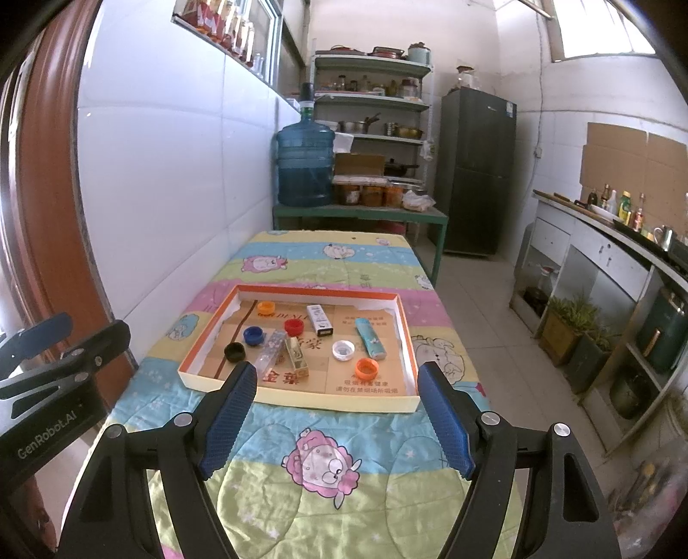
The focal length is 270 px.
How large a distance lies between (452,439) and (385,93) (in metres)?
2.590

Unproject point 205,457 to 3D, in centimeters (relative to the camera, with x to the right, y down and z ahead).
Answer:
(-3.9, 4.7, 5.9)

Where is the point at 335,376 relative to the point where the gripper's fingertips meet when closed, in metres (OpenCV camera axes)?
(-0.006, 0.070, 0.206)

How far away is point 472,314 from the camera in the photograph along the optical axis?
1397 mm

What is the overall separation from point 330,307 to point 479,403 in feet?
0.963

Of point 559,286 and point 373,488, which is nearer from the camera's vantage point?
point 373,488

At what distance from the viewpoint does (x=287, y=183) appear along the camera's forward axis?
1.122 meters

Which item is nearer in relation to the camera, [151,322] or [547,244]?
[151,322]

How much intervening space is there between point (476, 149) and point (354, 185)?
131.5 cm

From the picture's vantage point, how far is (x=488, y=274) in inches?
74.00

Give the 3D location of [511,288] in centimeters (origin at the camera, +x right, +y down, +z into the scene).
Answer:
(127.6, -4.2, 167.4)

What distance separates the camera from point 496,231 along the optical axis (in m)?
2.038

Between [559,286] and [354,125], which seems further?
[354,125]

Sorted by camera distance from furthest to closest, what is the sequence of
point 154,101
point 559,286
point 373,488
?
point 559,286, point 154,101, point 373,488

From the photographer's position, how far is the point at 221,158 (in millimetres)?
560

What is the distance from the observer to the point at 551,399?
0.821 meters

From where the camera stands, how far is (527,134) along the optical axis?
1.541m

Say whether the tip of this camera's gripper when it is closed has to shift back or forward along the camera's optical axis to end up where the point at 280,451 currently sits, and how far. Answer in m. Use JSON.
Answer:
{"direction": "forward", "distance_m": 0.110}

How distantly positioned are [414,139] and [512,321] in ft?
5.193

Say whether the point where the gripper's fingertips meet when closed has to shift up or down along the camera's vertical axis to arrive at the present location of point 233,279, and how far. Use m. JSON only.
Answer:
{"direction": "up", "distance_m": 0.069}

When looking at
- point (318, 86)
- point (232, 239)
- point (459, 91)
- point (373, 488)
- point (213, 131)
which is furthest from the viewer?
point (318, 86)

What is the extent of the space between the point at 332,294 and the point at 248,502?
355 millimetres

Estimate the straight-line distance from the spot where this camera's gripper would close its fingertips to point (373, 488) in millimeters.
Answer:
173

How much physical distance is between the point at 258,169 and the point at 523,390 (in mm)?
1400

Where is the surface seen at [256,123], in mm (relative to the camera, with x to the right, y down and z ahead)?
(-289, -596, 752)

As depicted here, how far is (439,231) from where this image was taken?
3.842ft

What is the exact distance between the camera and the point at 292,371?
1.110ft
